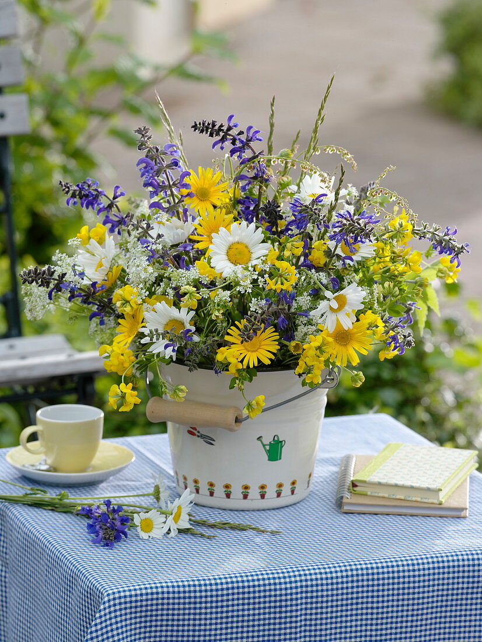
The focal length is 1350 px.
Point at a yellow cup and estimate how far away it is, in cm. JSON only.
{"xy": [66, 436], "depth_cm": 159.1}
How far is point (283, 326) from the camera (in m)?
1.425
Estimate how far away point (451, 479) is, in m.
1.585
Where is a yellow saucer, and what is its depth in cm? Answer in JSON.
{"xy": [94, 473], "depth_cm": 159.3}
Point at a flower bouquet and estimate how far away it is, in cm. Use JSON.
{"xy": [245, 290], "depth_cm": 141.9}
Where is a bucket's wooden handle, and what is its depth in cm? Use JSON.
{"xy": [193, 413], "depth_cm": 149.2}
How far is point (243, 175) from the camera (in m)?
1.487
